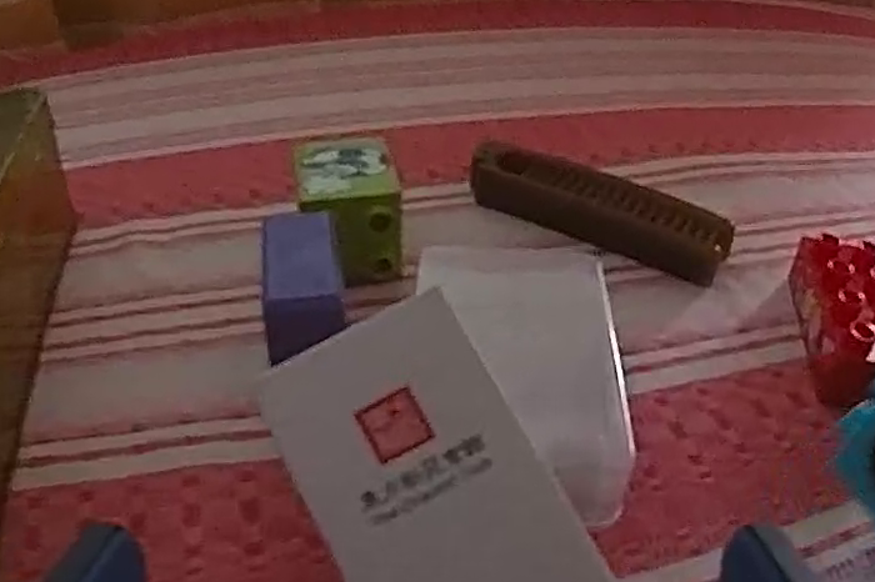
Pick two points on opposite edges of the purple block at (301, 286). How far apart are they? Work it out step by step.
True size ≈ 2.0 cm
Edges: (260, 291), (343, 281)
Size in pixels = √((343 - 260)² + (291 - 281)²) = 84 px
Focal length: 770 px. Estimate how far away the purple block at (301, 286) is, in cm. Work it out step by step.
Distance = focal length × true size / size in pixels = 770 × 2.0 / 84 = 18.3 cm
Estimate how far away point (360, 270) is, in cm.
23.4
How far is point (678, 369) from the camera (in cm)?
21.3
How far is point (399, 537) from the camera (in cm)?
12.4
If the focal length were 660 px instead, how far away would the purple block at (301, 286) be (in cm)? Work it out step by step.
Distance = focal length × true size / size in pixels = 660 × 2.0 / 84 = 15.7 cm
